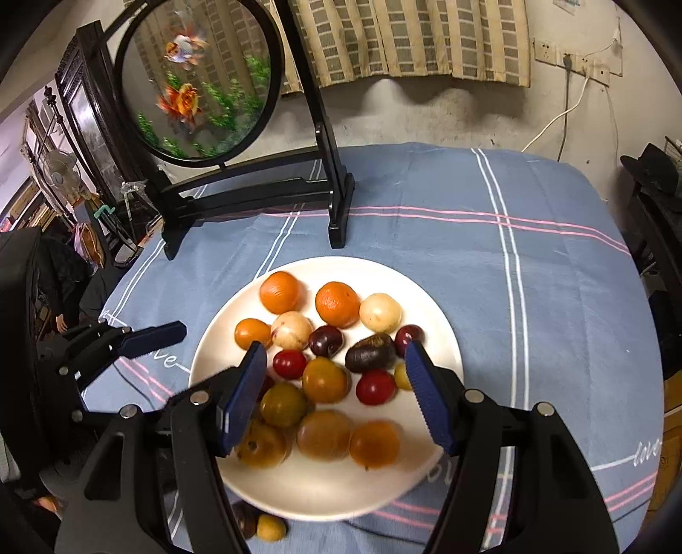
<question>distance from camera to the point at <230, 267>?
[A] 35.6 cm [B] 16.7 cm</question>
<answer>A</answer>
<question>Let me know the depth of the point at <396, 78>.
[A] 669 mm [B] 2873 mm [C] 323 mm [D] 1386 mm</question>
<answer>A</answer>
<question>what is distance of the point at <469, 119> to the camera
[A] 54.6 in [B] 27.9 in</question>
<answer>B</answer>
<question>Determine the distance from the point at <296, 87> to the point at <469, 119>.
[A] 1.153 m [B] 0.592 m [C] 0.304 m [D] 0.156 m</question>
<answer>B</answer>
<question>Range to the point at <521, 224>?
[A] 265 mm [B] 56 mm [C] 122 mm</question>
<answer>A</answer>
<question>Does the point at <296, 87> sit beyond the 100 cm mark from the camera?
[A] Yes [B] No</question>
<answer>B</answer>
